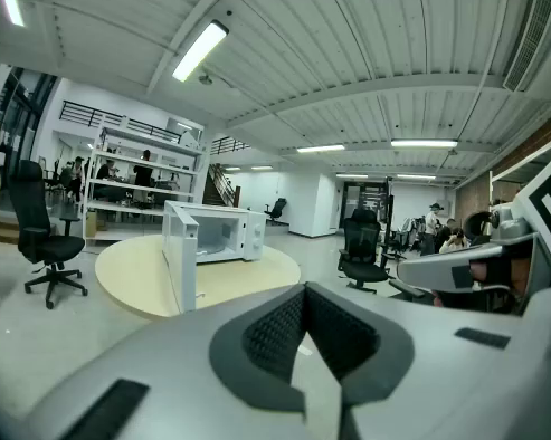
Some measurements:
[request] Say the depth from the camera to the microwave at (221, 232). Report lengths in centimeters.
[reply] 99.7cm
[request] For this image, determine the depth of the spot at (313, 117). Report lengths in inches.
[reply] 114.9in
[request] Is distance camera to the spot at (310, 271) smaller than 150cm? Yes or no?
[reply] No
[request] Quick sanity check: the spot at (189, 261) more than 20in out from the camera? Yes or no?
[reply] No
